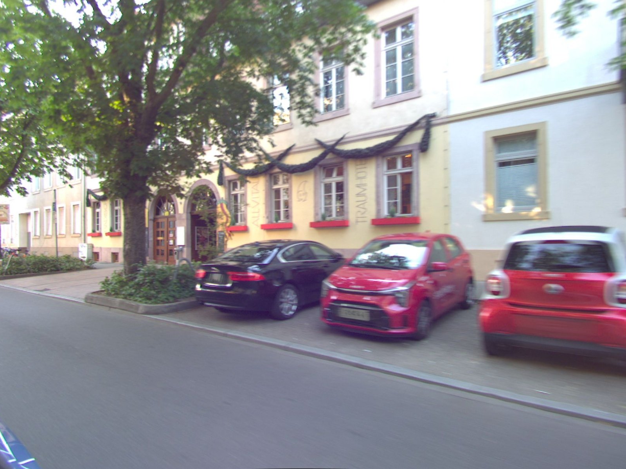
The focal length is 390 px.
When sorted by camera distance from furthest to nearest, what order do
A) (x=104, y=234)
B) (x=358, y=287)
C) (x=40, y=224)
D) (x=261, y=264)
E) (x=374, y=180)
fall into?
1. (x=40, y=224)
2. (x=104, y=234)
3. (x=374, y=180)
4. (x=261, y=264)
5. (x=358, y=287)

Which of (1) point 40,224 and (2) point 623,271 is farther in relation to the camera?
(1) point 40,224

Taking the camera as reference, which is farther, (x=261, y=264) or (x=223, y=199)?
(x=223, y=199)

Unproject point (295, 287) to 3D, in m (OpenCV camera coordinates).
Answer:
(-0.32, 0.95, 7.15)

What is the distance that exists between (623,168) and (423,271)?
6.06 meters

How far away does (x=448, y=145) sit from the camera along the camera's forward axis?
10757 millimetres

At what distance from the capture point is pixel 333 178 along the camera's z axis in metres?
13.3

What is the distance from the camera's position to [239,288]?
6.53m

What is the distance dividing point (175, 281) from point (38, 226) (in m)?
27.1

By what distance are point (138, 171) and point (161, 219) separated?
475 inches

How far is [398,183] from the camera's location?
11.7m

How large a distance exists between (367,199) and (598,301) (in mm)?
8445

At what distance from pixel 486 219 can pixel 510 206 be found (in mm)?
635

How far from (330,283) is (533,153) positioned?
269 inches

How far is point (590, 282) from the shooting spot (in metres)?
4.11

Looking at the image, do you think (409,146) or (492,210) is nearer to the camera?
(492,210)

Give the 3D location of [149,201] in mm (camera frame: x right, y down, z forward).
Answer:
(-3883, -757, 9182)

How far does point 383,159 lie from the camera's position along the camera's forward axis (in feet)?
39.5

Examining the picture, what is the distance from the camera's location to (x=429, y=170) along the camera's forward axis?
1105 cm

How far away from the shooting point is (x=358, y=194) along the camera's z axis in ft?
40.9

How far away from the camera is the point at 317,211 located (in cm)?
1346

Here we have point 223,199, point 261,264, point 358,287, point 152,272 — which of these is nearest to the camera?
point 358,287

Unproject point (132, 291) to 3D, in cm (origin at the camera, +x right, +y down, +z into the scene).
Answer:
(-406, 125, 871)
